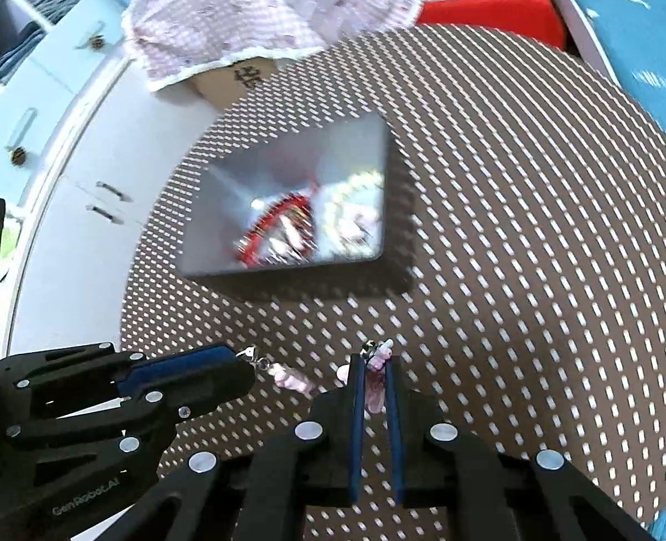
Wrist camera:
Question: What's the distance to the spot at pixel (502, 130) from the camera position? Round it.
Answer: About 22 cm

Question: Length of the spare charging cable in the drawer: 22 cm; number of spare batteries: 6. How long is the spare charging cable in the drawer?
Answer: 22 cm

Question: How far apart are the spot at pixel (491, 311) and the spot at pixel (502, 130) in real space, point to point? Round it.
Answer: About 14 cm

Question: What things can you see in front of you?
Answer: I can see a round table with a patterned brown top, a dark box holding beaded items, a pink beaded item, black gripper parts, white cabinets and some checked fabric.

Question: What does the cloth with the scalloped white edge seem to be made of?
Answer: It seems to be made of woven fabric, possibly cotton.

Question: closer one? the point @ (274, 2) / the spot at pixel (622, 165)
Answer: The spot at pixel (622, 165)

Question: Guess how far the round table @ (568, 252) is from the lens. Round it.
Answer: About 17 cm

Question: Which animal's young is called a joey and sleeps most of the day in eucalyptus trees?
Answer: The koala

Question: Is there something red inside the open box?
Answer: Yes, there is a red beaded item inside the box.

